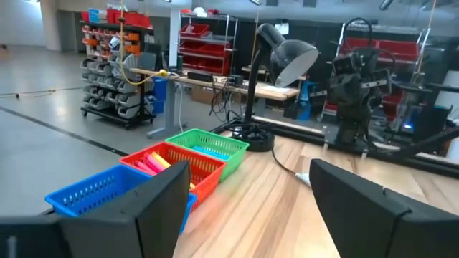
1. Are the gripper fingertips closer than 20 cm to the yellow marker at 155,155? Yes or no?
no
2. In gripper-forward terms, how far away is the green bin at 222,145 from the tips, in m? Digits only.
0.406
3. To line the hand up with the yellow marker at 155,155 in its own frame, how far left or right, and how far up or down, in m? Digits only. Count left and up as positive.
[0.153, -0.134]
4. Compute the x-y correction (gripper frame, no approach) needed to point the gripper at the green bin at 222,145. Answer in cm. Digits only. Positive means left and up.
[3.2, -16.4]
